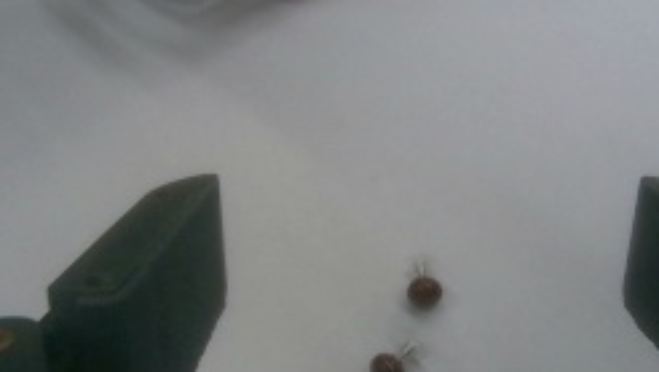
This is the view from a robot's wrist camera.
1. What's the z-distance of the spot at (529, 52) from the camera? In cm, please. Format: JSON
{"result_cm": 26.7}
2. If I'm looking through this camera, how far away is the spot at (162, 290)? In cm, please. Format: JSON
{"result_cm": 7.7}
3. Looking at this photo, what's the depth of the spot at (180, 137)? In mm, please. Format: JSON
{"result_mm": 251}
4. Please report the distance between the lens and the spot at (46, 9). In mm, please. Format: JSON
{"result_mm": 327}
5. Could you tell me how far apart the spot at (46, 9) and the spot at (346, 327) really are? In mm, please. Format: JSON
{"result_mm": 257}
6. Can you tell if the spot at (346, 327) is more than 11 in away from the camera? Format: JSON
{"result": false}
